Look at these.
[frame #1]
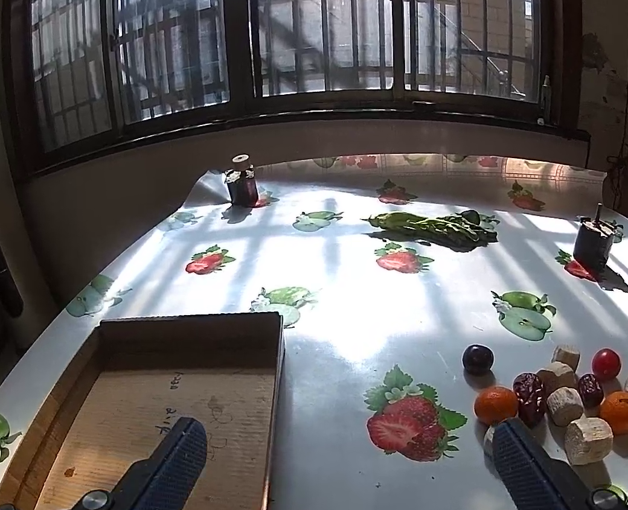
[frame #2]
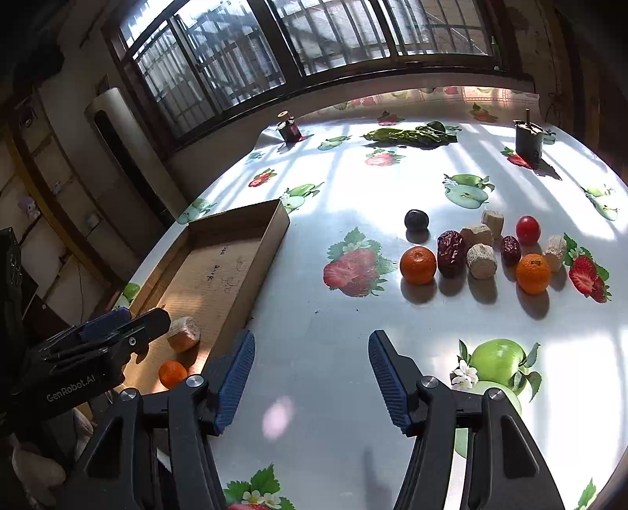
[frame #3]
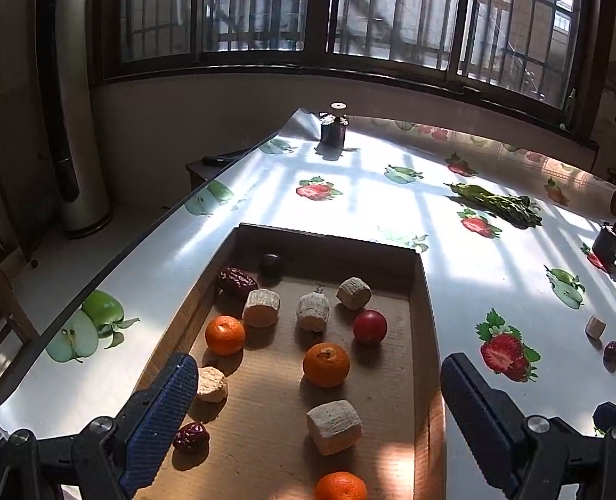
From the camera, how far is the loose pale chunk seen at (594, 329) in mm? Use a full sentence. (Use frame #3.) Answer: The camera is separated from the loose pale chunk seen at (594, 329) by 273 mm.
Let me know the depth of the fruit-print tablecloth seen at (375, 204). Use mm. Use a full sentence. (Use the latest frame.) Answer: From the lens, the fruit-print tablecloth seen at (375, 204) is about 493 mm away.
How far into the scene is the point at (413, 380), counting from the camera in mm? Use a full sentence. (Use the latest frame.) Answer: The depth of the point at (413, 380) is 247 mm.
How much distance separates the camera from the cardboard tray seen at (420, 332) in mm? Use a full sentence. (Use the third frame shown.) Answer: The cardboard tray seen at (420, 332) is at a depth of 272 mm.
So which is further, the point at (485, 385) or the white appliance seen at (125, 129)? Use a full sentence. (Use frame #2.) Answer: Ranking the point at (485, 385) and the white appliance seen at (125, 129) by depth, the farther comes out as the white appliance seen at (125, 129).
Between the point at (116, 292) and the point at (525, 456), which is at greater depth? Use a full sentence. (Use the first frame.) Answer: For the point at (116, 292) versus the point at (525, 456), the deeper object is the point at (116, 292).
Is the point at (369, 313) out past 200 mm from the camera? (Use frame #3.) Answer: Yes.
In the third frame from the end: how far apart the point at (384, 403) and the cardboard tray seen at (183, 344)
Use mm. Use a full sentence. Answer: In the real scene, the point at (384, 403) and the cardboard tray seen at (183, 344) are separated by 197 mm, point to point.
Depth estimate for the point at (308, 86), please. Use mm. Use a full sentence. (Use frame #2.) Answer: The distance from the camera to the point at (308, 86) comes out to 1093 mm.
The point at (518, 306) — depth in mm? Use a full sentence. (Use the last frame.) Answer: In camera coordinates, the point at (518, 306) has a depth of 323 mm.
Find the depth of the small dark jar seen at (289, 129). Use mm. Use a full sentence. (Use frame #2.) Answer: The small dark jar seen at (289, 129) has a depth from the camera of 621 mm.
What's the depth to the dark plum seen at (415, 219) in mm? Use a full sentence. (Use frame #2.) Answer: Seen from the camera, the dark plum seen at (415, 219) lies at a depth of 227 mm.
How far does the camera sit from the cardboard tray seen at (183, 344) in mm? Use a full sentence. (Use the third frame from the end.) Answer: The distance between the lens and the cardboard tray seen at (183, 344) is 336 mm.
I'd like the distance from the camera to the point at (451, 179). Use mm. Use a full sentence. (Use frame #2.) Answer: From the lens, the point at (451, 179) is about 278 mm away.
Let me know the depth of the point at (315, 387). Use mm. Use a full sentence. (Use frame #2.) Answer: The point at (315, 387) lies at roughly 169 mm from the camera.
